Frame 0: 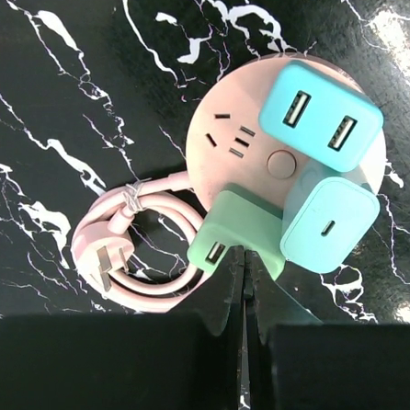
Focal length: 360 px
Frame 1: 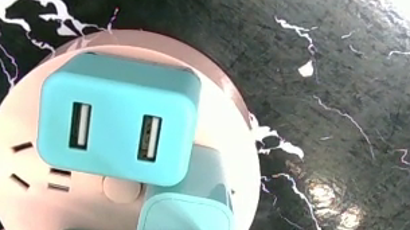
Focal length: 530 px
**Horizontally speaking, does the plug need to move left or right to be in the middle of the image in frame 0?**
left

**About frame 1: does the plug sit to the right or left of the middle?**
left

